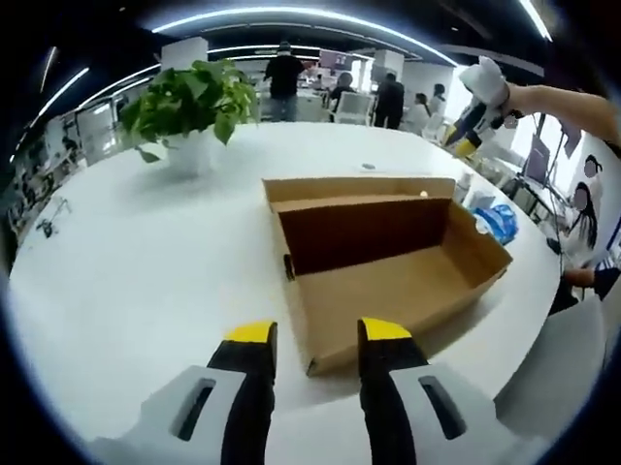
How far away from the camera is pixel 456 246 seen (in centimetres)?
29.5

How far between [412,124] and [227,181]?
3.26m

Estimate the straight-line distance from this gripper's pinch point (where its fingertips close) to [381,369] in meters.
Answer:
0.07

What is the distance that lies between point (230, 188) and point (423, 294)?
1.363 ft

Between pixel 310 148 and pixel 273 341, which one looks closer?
pixel 273 341

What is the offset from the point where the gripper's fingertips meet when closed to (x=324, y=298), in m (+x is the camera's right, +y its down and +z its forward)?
(0.010, 0.031, 0.113)

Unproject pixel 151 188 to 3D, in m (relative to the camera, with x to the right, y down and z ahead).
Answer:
(-0.436, -0.111, 0.398)

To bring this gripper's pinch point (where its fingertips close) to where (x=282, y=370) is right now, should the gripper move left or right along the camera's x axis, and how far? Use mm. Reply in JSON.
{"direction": "left", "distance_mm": 33}

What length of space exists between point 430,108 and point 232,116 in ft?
11.10

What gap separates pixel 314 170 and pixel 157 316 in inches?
18.14

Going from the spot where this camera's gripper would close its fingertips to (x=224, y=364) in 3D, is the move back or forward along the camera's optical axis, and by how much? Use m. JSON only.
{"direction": "back", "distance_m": 0.060}

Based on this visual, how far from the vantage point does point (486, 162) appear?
6.006 ft

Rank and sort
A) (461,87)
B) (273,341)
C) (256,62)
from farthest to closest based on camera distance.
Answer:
(256,62)
(461,87)
(273,341)

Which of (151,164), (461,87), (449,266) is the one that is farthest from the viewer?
(461,87)

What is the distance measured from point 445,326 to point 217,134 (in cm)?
50.3

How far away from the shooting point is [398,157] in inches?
26.73

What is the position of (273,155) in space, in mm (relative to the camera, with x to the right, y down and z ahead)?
(-133, -223, 568)

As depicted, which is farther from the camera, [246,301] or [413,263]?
[413,263]

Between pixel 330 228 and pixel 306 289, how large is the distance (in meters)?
0.08

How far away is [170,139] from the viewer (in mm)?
334

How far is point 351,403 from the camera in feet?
0.48

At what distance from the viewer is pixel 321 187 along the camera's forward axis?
382 millimetres

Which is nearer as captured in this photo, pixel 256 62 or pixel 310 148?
pixel 310 148

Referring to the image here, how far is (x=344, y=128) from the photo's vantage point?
0.93 metres

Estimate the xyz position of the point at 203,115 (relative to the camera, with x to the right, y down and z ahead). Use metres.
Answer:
(-0.242, -0.243, 0.332)

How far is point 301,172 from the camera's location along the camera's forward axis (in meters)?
0.49

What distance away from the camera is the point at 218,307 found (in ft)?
0.70
